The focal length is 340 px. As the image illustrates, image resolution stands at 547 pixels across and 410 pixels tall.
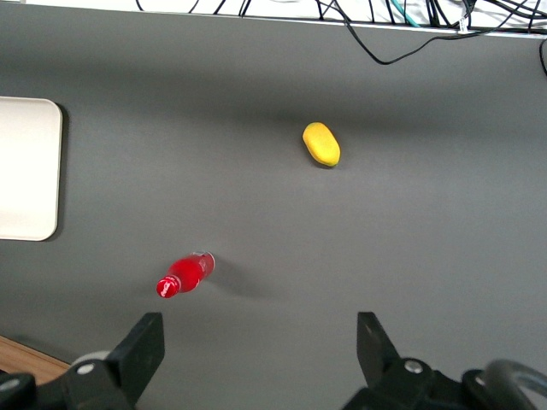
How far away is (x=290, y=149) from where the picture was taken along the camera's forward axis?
630 millimetres

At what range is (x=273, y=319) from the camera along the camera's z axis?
0.644 metres

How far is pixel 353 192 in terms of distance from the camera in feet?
2.059

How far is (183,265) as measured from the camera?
1.770 ft

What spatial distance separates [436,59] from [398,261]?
1.237ft

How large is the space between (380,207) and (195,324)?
1.357ft

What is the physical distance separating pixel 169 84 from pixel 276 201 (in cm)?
29.5

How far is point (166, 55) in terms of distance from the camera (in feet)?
2.068

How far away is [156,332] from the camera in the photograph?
5.19 inches

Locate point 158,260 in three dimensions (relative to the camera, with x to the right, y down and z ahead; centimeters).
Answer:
(-22.7, 10.9, 64.3)

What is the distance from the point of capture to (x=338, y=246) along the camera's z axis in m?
0.633

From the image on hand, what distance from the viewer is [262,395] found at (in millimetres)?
656

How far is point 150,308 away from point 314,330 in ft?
1.071

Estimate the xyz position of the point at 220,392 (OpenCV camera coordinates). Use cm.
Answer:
(-11.3, 36.8, 65.9)

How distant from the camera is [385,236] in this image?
630mm

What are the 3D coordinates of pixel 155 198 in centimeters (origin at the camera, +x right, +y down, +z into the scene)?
(-23.3, -0.7, 64.0)

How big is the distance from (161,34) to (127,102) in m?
0.140

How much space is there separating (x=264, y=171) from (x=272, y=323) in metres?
0.288
